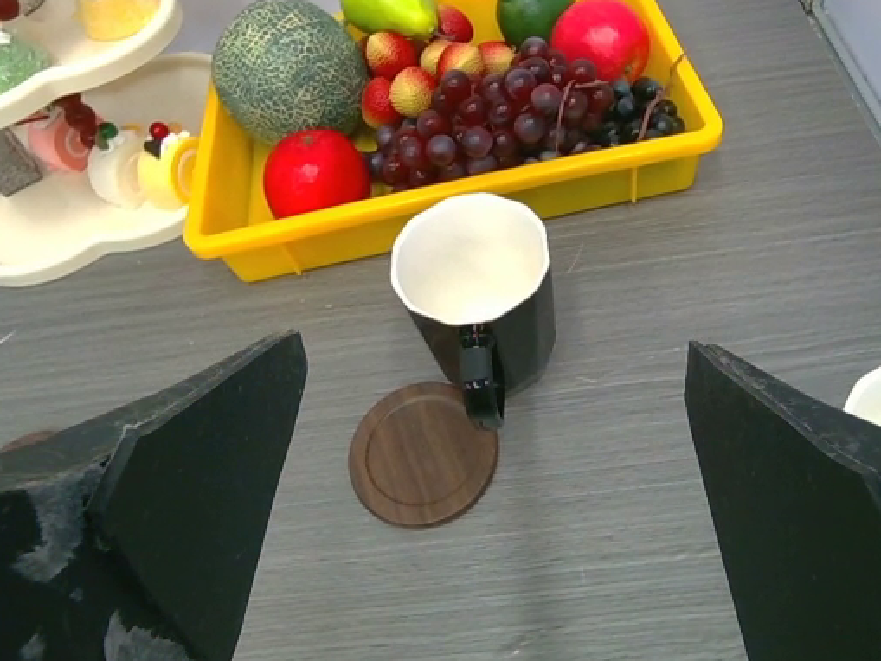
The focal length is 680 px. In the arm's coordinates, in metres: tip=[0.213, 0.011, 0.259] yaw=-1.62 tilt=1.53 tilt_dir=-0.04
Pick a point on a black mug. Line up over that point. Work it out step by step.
Black mug: at (471, 256)
Spot straight below the gripper: (573, 604)
Gap right in the image ≈ -0.040 m
Gap up in the image ≈ 0.159 m
Image right, in the arm's axes = (cos(yaw), sin(yaw)) = (cos(-1.62), sin(-1.62)) = (-0.049, -0.999)
Image up, in the arm's axes = (-sin(yaw), cos(yaw)) = (0.999, -0.049)
Move = gap right × image right + gap up × image up = -0.040 × (-0.049, -0.999) + 0.159 × (0.999, -0.049) = (0.161, 0.032) m
Target = tip + move = (0.213, 0.011) + (0.161, 0.032) = (0.374, 0.043) m
Distance to move = √(0.161² + 0.032²) = 0.164 m
Lined up before the move (within 0.02 m)? 0.164 ≥ 0.02, so no
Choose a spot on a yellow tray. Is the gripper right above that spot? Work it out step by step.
Yellow tray: at (225, 227)
Spot straight below the gripper: (573, 604)
Gap right in the image ≈ -0.237 m
Gap up in the image ≈ 0.251 m
Image right, in the arm's axes = (cos(yaw), sin(yaw)) = (cos(-1.62), sin(-1.62)) = (-0.049, -0.999)
Image up, in the arm's axes = (-sin(yaw), cos(yaw)) = (0.999, -0.049)
Move = gap right × image right + gap up × image up = -0.237 × (-0.049, -0.999) + 0.251 × (0.999, -0.049) = (0.262, 0.224) m
Target = tip + move = (0.213, 0.011) + (0.262, 0.224) = (0.475, 0.235) m
Distance to move = √(0.262² + 0.224²) = 0.345 m
Lined up (within 0.02 m)? 0.345 ≥ 0.02, so no
